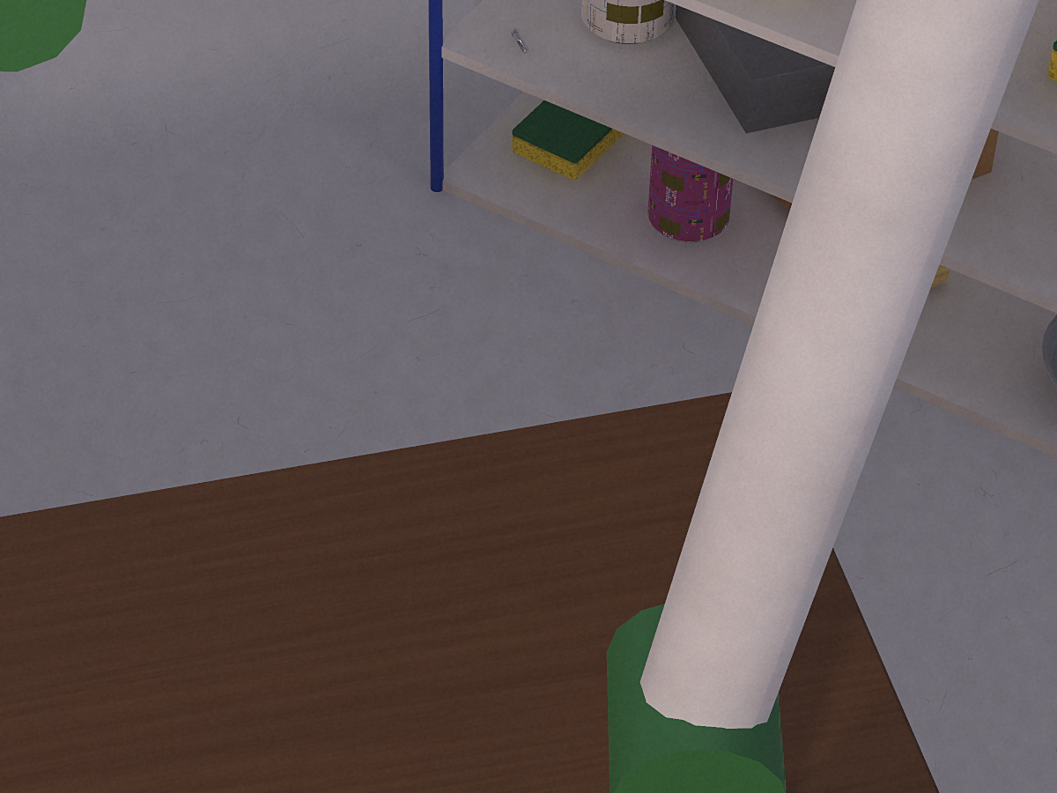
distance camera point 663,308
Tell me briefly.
The camera is 2.44 m from point 663,308.
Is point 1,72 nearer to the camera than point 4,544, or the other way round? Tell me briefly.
The nearer one is point 4,544.
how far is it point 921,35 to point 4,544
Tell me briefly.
About 0.62 m apart.
